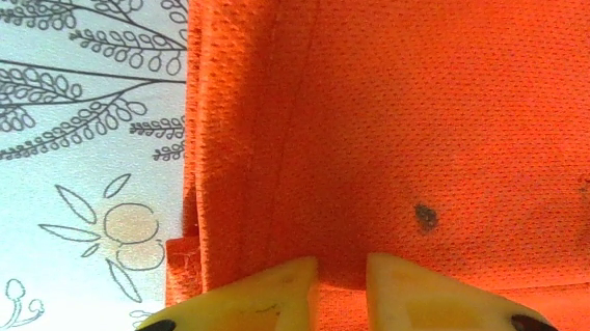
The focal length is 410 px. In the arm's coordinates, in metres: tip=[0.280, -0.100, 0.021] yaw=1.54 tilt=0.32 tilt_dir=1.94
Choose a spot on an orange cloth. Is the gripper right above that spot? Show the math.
Orange cloth: pixel (428, 59)
Where the gripper would land: (341, 269)
Offset right in the image ≈ 0.021 m
Offset up in the image ≈ 0.048 m
Image right, in the arm's axes = (cos(yaw), sin(yaw)) = (cos(1.54), sin(1.54)) = (0.031, 1.000)
Image up, in the arm's axes = (-sin(yaw), cos(yaw)) = (-1.000, 0.031)
Move = offset right × image right + offset up × image up = 0.021 × (0.031, 1.000) + 0.048 × (-1.000, 0.031) = (-0.047, 0.022) m
New position = tip + move = (0.280, -0.100) + (-0.047, 0.022) = (0.233, -0.078) m
Distance to move = √((-0.047)² + 0.022²) = 0.052 m
Lined up (within 0.02 m)? 0.052 ≥ 0.02, so no
